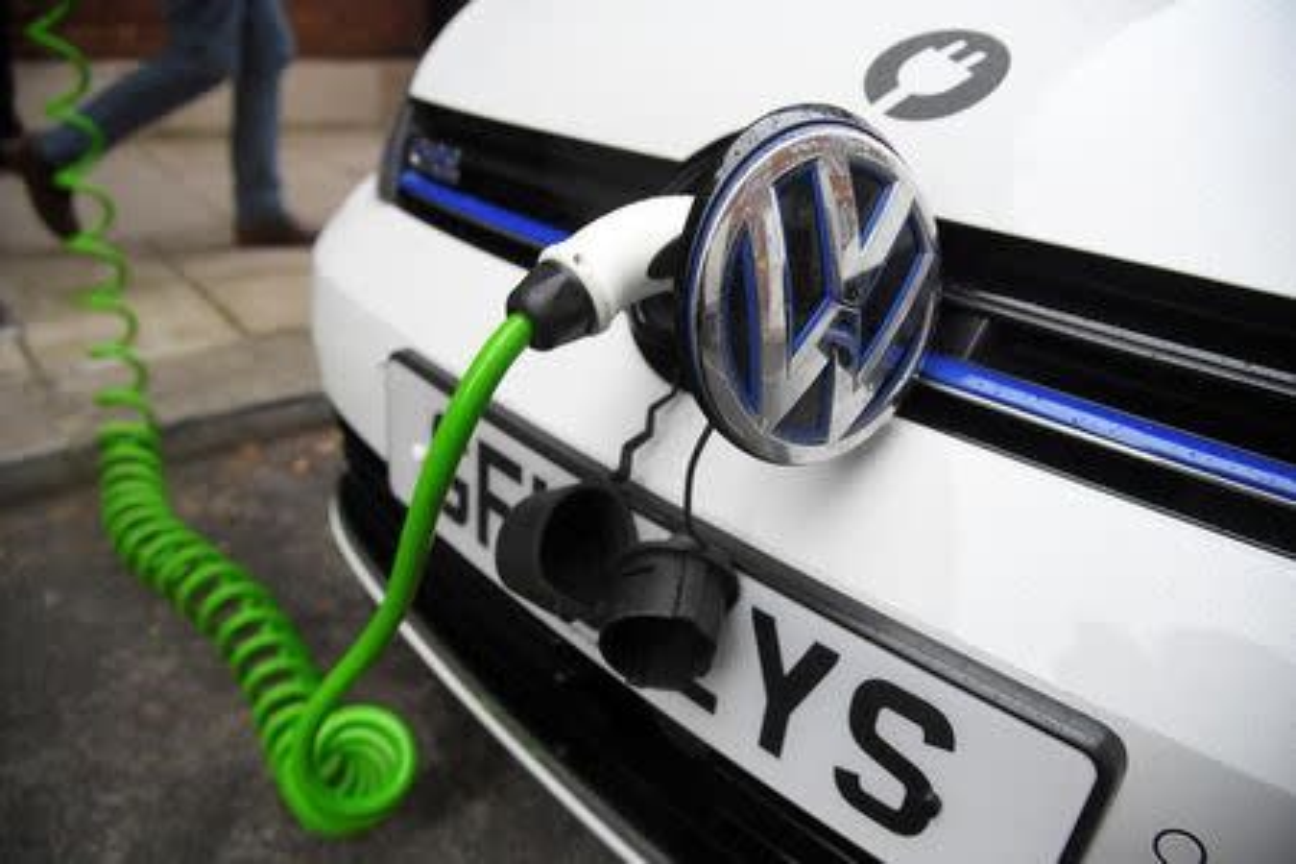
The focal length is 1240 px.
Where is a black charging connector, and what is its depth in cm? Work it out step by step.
Position in the image: (554, 306)
Opposite edges: (528, 275), (580, 338)
Size in pixels = √((580 − 528)² + (338 − 275)²) = 82 px
Physical size ≈ 3.4 cm
Distance = focal length × physical size / size in pixels = 1240 × 3.4 / 82 = 51.4 cm
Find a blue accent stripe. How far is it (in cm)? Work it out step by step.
Position in the image: (479, 211)
Opposite edges: (401, 180), (560, 240)
Size in pixels = √((560 − 401)² + (240 − 180)²) = 170 px
Physical size ≈ 10.8 cm
Distance = focal length × physical size / size in pixels = 1240 × 10.8 / 170 = 78.8 cm
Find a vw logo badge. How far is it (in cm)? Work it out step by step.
Position in the image: (807, 286)
Opposite edges: (790, 462), (825, 108)
Size in pixels = √((825 − 790)² + (462 − 108)²) = 356 px
Physical size ≈ 15.2 cm
Distance = focal length × physical size / size in pixels = 1240 × 15.2 / 356 = 52.9 cm
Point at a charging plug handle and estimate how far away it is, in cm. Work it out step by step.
Position in the image: (600, 272)
Opposite edges: (531, 321), (692, 200)
Size in pixels = √((692 − 531)² + (321 − 200)²) = 201 px
Physical size ≈ 8.5 cm
Distance = focal length × physical size / size in pixels = 1240 × 8.5 / 201 = 52.4 cm
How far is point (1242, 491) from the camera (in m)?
0.514
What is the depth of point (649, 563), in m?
0.598
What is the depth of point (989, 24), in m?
0.621
